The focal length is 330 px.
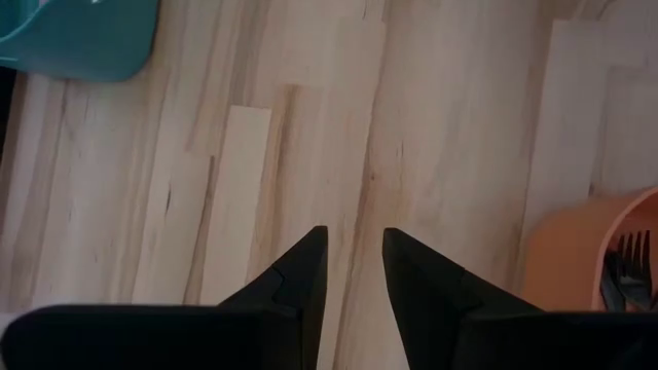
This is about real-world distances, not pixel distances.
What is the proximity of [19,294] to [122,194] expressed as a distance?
158 mm

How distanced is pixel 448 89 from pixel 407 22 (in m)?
0.073

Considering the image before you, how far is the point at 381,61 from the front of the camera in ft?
0.988

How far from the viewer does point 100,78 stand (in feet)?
1.038

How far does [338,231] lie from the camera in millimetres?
301

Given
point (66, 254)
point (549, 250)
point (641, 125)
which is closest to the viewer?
point (549, 250)

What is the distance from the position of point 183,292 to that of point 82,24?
239 millimetres

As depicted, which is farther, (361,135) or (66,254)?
(66,254)

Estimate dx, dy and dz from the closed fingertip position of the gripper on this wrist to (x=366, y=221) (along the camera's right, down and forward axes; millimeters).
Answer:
(21, 10, 189)

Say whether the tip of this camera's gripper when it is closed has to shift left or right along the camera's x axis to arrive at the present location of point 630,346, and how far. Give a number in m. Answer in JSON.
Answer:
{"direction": "right", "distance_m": 0.022}

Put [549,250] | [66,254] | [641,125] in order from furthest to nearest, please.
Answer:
[66,254]
[641,125]
[549,250]

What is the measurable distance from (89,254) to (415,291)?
0.373 m

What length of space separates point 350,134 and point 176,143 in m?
0.172

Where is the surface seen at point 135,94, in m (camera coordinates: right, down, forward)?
(-0.199, -0.096, 0.335)

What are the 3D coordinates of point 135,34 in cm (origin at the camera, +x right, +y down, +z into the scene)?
(-17.8, -14.0, 30.0)

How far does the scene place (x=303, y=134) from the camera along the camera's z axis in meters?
0.309

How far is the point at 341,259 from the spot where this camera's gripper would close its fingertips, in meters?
0.196

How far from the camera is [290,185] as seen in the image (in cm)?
30.9

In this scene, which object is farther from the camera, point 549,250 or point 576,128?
point 576,128

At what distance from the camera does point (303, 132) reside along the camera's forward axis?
0.309 meters

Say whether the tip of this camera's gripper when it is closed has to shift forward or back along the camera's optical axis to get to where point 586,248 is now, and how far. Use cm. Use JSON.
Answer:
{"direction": "forward", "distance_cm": 6.9}

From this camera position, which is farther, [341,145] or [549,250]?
[341,145]

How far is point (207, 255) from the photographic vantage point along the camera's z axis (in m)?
0.318

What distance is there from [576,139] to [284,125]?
0.252 m

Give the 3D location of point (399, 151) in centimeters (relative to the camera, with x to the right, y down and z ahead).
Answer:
(6.1, -3.3, 29.6)

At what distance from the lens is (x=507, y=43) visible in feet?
0.939

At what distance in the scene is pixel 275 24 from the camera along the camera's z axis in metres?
0.317
